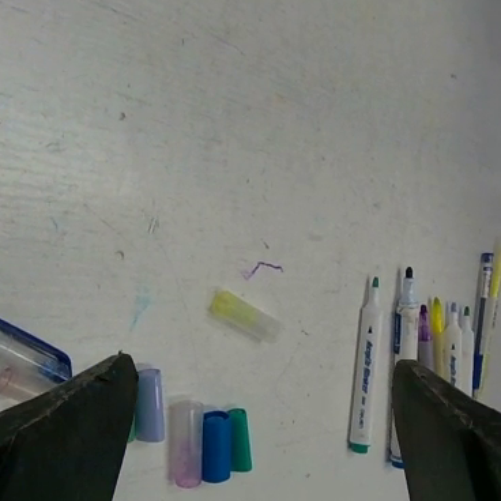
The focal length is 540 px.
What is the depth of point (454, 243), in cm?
40.8
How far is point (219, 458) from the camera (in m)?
0.253
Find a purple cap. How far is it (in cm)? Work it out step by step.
Pixel: (150, 400)
Edges: (149, 368), (149, 441)
Size in the image = 441 − 368 = 73 px
True size ≈ 3.2 cm
Distance from the camera = focal length × true size ÷ size in the image = 540 × 3.2 ÷ 73 = 23.7 cm
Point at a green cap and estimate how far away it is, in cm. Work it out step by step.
Pixel: (241, 454)
Edges: (238, 408), (242, 471)
Size in the image = √((242 − 238)² + (471 − 408)²) = 63 px
True size ≈ 3.2 cm
Distance from the camera = focal length × true size ÷ size in the image = 540 × 3.2 ÷ 63 = 27.4 cm
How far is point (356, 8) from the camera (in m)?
0.304
